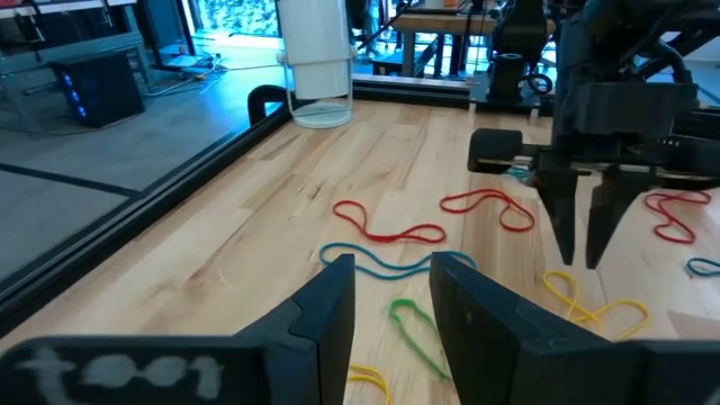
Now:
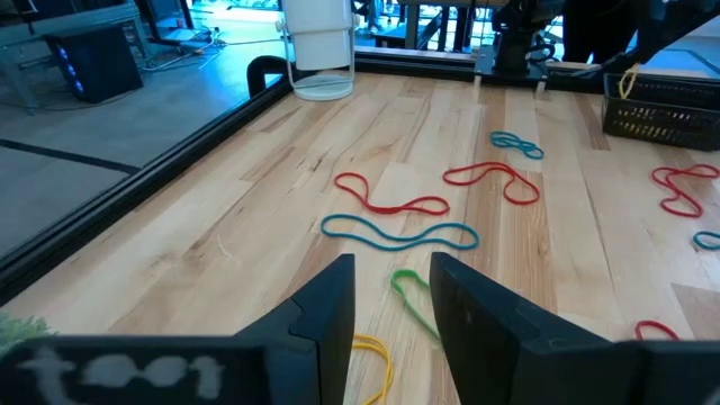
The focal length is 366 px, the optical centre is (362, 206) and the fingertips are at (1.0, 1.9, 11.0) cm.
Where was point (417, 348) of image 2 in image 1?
[416, 379]
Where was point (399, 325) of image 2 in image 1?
[398, 356]
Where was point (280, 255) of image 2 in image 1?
[279, 285]
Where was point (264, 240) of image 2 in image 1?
[264, 269]
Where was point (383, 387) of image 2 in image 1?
out of view
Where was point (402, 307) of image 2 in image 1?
[400, 337]
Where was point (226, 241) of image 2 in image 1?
[226, 270]
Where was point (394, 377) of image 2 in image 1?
out of view
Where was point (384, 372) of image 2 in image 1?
[383, 404]
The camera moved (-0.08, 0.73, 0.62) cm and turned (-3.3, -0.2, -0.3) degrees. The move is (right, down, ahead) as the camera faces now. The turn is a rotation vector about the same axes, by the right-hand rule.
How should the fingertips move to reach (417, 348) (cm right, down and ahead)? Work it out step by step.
In image 1: (416, 379)
Lens distortion: small
Without the rotation = (416, 379) rotated by (3.3, 0.2, 0.3) degrees = (415, 354)
Disparity in y = 354 - 348 = 6 px, too small to triangulate
Estimated depth ≈ 24.6 cm
Right of the camera = (x - centre x) · depth / focal length = (417 - 362) · 24.6 / 366 = 3.7 cm
Down from the camera = (y - centre y) · depth / focal length = (348 - 206) · 24.6 / 366 = 9.5 cm
From the fingertips = (right, down, depth) - fingertips = (3.7, 9.5, 24.6) - (1.0, 1.9, 11.0) = (2.7, 7.6, 13.6) cm
Would the fingertips close on that exact spot? no
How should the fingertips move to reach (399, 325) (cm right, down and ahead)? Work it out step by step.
In image 1: (398, 356)
Lens distortion: small
Without the rotation = (398, 356) rotated by (3.3, 0.2, 0.3) degrees = (398, 332)
Disparity in y = 332 - 325 = 7 px, too small to triangulate
Estimated depth ≈ 26.0 cm
Right of the camera = (x - centre x) · depth / focal length = (399 - 362) · 26.0 / 366 = 2.6 cm
Down from the camera = (y - centre y) · depth / focal length = (325 - 206) · 26.0 / 366 = 8.5 cm
From the fingertips = (right, down, depth) - fingertips = (2.6, 8.5, 26.0) - (1.0, 1.9, 11.0) = (1.6, 6.6, 15.0) cm
Would the fingertips close on that exact spot? no
